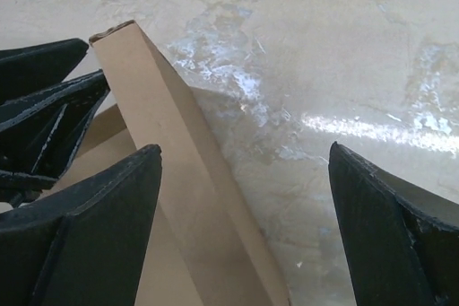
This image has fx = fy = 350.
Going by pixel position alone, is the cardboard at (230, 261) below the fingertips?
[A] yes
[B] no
[A] yes
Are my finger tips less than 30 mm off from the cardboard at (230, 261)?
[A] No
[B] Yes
[A] No
